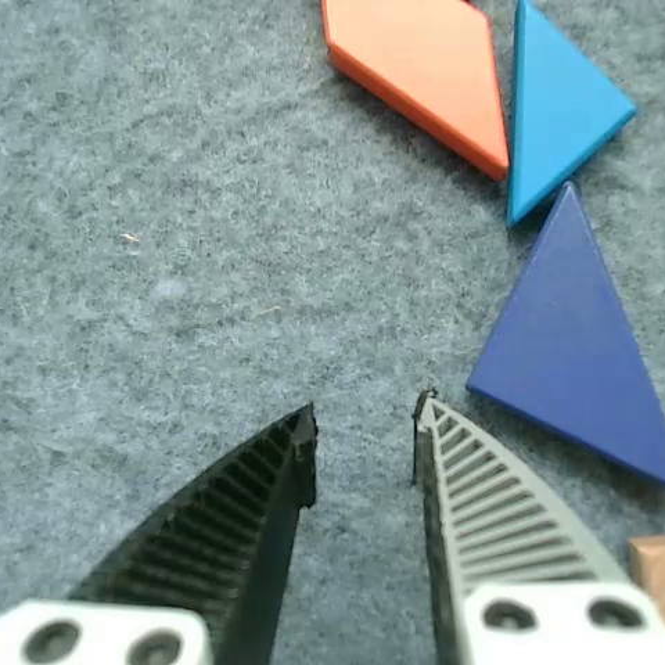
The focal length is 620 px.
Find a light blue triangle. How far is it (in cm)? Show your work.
Position in the image: (568, 110)
Opposite edges: (513, 113), (631, 118)
Size in pixels = √((631 − 513)² + (118 − 113)²) = 118 px
Physical size ≈ 2.3 cm
Depth = focal length × physical size / size in pixels = 620 × 2.3 / 118 = 12.1 cm
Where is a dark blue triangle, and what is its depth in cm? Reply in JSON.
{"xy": [560, 360], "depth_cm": 12.4}
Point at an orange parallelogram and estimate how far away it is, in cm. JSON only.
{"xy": [421, 54], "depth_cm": 13.4}
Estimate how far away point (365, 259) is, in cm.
14.2
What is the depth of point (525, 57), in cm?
13.1
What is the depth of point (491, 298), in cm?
13.7
